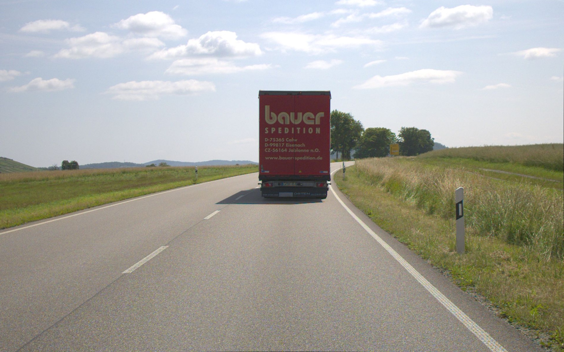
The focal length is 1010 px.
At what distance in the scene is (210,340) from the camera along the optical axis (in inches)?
333

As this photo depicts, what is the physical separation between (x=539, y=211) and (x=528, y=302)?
818 cm

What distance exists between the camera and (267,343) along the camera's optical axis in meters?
8.34

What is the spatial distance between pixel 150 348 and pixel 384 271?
643 cm

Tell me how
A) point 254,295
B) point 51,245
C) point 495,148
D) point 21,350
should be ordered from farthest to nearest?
point 495,148, point 51,245, point 254,295, point 21,350

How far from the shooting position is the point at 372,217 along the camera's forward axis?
26.2 m

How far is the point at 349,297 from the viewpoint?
1100 centimetres

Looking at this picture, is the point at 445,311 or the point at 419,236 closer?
the point at 445,311

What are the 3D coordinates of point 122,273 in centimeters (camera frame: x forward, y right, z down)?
(1325, -208, 133)

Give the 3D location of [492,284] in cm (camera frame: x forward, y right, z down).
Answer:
(1199, 253, 133)

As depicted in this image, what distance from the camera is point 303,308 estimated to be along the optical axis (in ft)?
33.5

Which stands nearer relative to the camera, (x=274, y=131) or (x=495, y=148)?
(x=274, y=131)

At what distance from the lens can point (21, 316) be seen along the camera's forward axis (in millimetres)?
9722

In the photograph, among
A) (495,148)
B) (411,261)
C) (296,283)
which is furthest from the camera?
(495,148)

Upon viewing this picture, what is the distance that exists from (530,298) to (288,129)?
24648 mm

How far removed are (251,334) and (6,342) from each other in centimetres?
204

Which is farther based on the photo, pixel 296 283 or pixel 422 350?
pixel 296 283

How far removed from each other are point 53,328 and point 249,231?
465 inches

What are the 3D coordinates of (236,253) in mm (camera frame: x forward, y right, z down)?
(15881, -698, 1280)

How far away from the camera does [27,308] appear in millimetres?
10288

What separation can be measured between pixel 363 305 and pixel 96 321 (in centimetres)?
283

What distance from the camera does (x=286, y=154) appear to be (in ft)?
115

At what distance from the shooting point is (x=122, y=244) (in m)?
17.6
